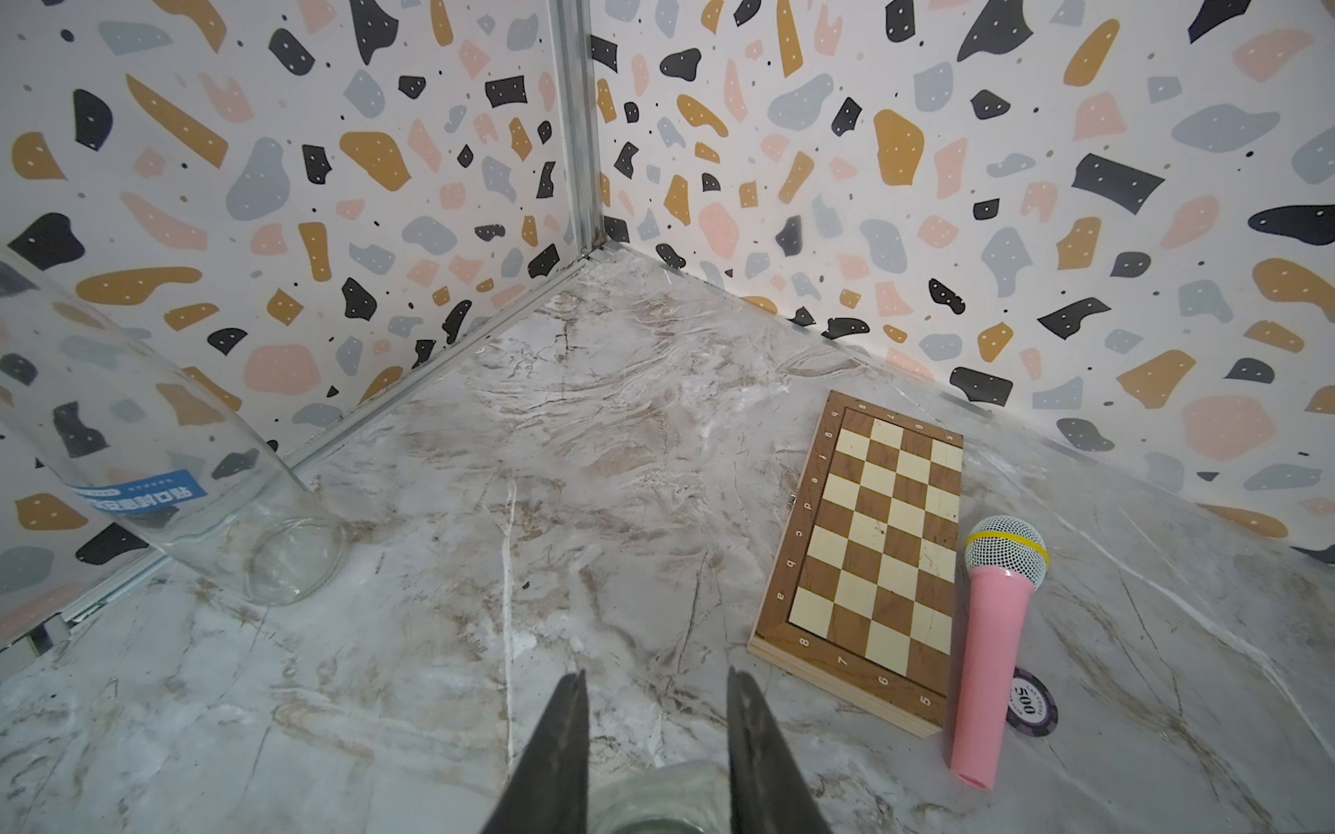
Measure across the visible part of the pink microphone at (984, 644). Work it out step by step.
Actual size ~ 17.1 cm
Edge pixels: (952, 772), (1016, 518)
Size in the image = sqrt((1016 - 952)**2 + (772 - 518)**2) = 262 px
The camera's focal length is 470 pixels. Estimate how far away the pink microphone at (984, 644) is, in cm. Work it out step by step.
Depth = focal length * actual size / size in the image = 470 * 17.1 / 262 = 30.7 cm
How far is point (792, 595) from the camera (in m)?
0.325
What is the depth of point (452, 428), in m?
0.443
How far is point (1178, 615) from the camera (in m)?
0.358
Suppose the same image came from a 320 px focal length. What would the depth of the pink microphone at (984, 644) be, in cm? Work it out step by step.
Depth = focal length * actual size / size in the image = 320 * 17.1 / 262 = 20.9 cm
